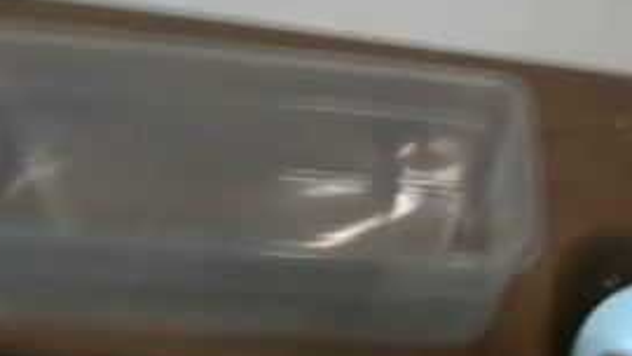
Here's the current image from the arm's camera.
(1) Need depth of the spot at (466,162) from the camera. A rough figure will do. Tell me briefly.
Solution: Roughly 48 cm.
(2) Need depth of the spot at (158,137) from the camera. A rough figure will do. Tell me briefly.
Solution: Roughly 51 cm.
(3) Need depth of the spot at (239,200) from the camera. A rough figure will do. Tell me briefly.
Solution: Roughly 49 cm.
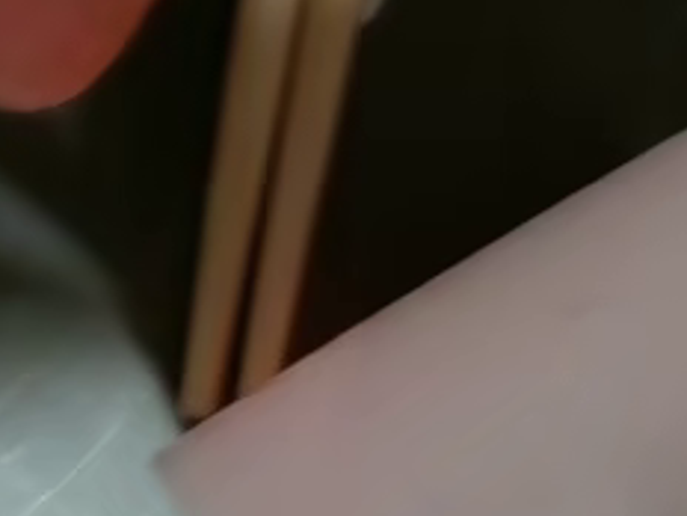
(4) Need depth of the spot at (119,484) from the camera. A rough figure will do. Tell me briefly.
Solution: Roughly 13 cm.
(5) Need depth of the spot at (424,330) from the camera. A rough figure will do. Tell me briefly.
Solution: Roughly 9 cm.
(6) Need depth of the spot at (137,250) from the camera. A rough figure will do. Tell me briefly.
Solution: Roughly 12 cm.
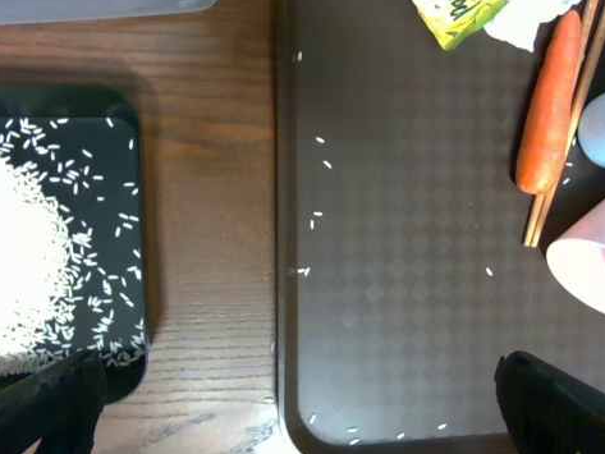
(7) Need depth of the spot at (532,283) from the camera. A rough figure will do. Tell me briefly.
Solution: Roughly 31 cm.
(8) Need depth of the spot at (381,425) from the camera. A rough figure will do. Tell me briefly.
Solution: Roughly 30 cm.
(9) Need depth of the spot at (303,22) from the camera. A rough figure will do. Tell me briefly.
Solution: Roughly 29 cm.
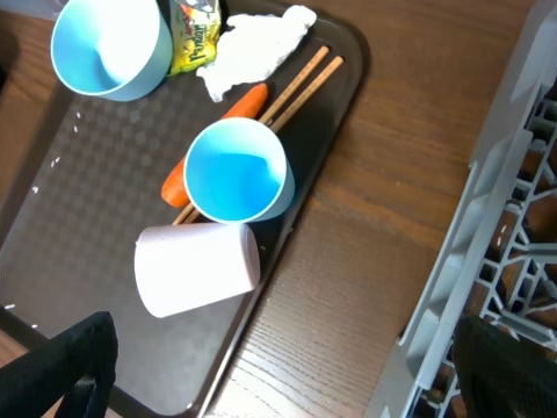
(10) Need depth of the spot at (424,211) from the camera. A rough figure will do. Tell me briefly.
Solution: Roughly 31 cm.
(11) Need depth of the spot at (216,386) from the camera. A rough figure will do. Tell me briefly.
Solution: Roughly 34 cm.
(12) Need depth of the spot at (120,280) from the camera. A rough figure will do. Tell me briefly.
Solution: Roughly 37 cm.
